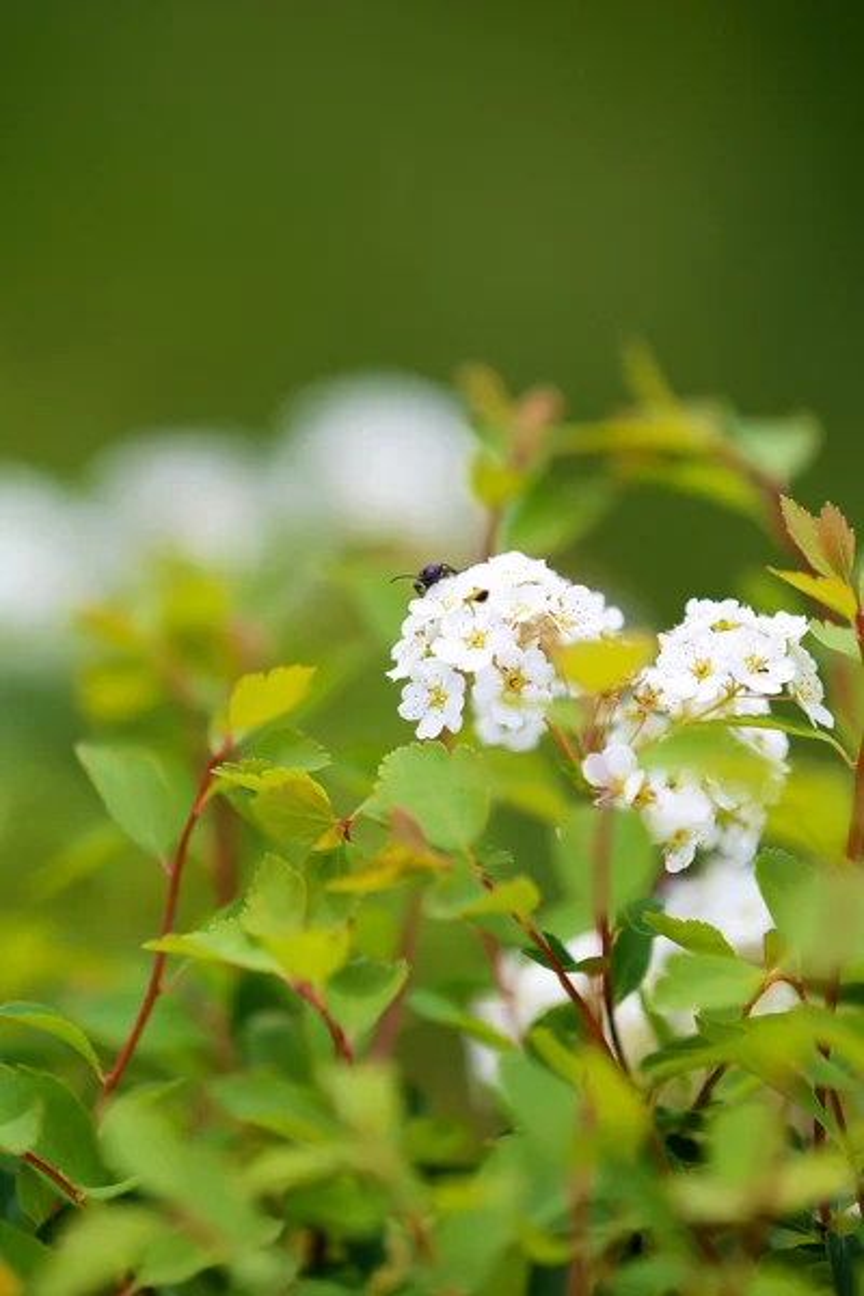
The white flower at (515, 683) — depth?
(A) 6.2cm
(B) 12.8cm
(C) 26.4cm
(D) 3.0cm
=> C
